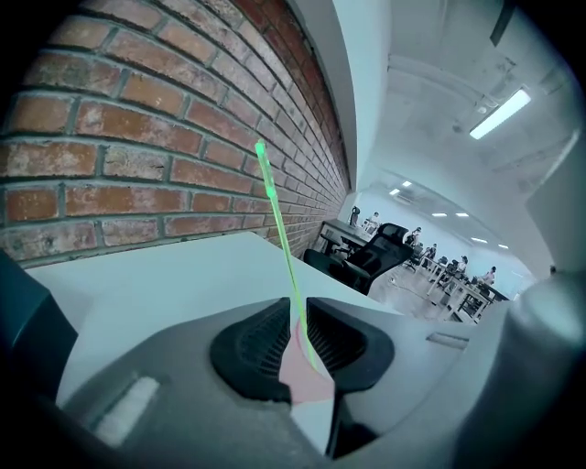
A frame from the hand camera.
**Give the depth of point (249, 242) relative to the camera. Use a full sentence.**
The distance between the lens and point (249, 242) is 1.3 feet.

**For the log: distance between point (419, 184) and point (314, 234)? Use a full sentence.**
distance from point (419, 184) to point (314, 234) is roughly 8.1 feet

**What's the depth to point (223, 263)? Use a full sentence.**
The camera sees point (223, 263) at a depth of 0.9 feet.

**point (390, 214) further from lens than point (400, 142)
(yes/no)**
yes

